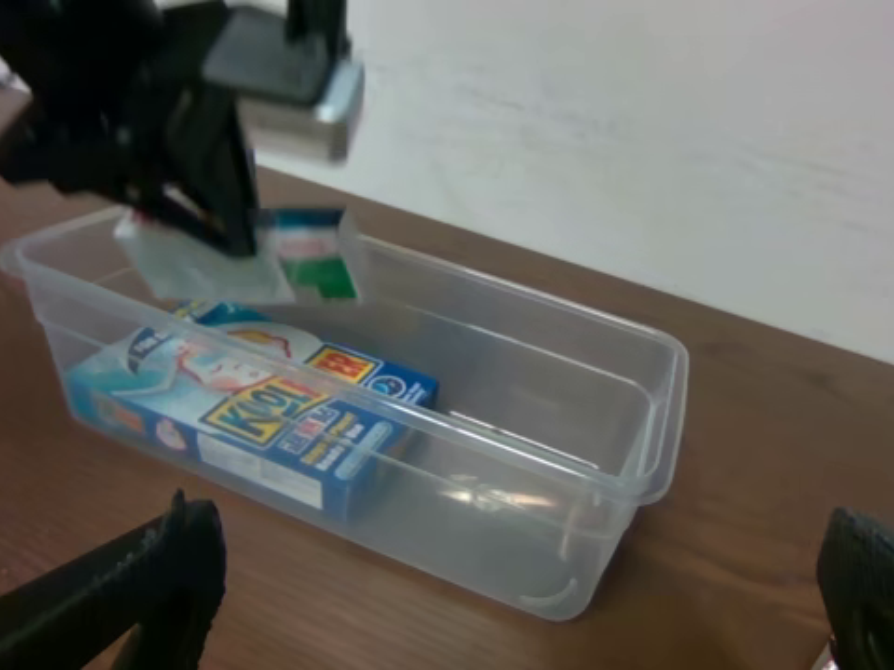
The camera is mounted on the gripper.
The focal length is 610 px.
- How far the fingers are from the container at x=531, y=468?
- 0.132 m
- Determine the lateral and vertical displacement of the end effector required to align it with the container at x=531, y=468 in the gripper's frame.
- right: 0.004 m / down: 0.068 m
